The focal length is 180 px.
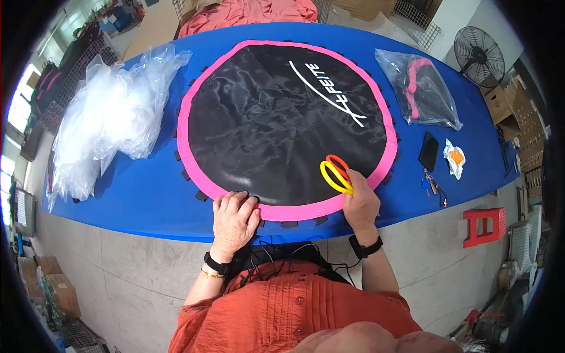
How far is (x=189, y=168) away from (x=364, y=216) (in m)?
0.47

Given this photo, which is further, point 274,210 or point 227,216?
point 274,210

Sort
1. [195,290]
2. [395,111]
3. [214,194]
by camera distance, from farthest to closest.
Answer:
[395,111] > [214,194] > [195,290]

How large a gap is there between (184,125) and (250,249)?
0.43 m

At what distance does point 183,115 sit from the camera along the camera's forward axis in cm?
51.4

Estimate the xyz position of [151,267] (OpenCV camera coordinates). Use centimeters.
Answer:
(-97.0, 66.4, 101.6)

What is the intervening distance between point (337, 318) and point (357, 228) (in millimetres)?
244

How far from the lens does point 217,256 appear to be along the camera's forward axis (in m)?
0.38

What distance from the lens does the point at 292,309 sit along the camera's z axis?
22.4 cm

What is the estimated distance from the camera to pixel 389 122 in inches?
19.73

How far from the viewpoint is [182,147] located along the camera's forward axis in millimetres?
480

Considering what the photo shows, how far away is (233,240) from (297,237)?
0.20 meters

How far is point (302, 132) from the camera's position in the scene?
1.636ft

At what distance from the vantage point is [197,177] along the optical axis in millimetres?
461

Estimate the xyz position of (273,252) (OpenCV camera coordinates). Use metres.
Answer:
(-0.015, 0.216, 0.512)

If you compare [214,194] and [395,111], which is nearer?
[214,194]

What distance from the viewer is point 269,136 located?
0.50 meters

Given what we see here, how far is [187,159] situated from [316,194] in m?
0.37

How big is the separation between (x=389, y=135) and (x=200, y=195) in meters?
0.58

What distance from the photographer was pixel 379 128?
49.4 cm

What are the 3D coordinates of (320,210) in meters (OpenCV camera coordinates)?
(0.103, 0.074, 0.437)

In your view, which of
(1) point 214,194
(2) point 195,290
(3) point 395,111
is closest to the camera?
(2) point 195,290
